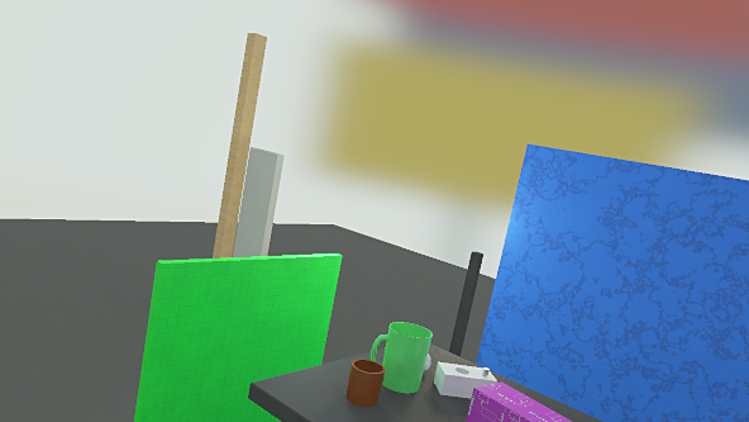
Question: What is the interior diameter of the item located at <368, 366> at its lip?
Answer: 5.0 cm

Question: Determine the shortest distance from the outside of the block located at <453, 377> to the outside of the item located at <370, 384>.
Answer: 13.7 cm

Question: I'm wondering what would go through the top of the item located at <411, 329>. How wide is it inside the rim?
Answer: 7.8 cm

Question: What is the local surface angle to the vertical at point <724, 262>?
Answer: 0°

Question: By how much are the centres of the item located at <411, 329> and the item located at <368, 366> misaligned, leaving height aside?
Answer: 11.6 cm

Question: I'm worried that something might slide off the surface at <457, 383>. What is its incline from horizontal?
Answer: 89°

